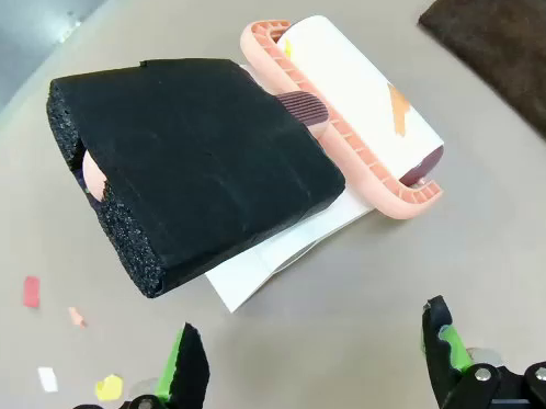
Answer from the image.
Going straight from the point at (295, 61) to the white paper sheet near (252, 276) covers 11.5 centimetres.
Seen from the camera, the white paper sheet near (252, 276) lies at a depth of 20.9 centimetres.
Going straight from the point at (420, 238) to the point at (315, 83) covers 11.3 centimetres.
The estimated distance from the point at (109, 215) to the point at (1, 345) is 28.7 centimetres.
